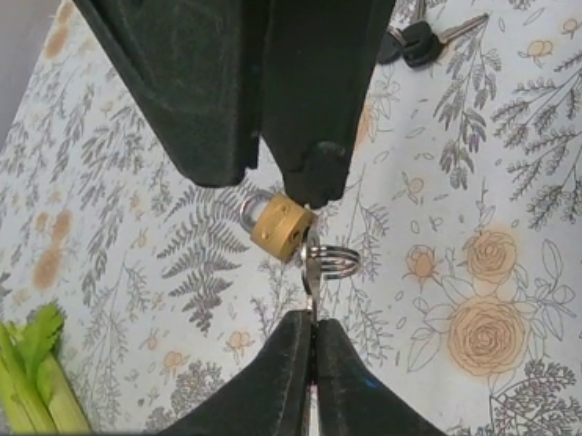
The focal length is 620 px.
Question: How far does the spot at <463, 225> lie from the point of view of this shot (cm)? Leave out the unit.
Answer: 32.5

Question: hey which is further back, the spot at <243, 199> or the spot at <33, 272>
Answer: spot at <33, 272>

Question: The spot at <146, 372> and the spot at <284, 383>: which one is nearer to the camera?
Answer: spot at <284, 383>

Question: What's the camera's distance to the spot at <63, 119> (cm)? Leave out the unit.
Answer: 64.0

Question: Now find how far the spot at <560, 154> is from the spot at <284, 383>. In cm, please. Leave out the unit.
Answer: 25.5

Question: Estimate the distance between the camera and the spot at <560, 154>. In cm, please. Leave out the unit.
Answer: 30.6

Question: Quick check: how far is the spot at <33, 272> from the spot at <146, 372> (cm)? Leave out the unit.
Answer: 20.2

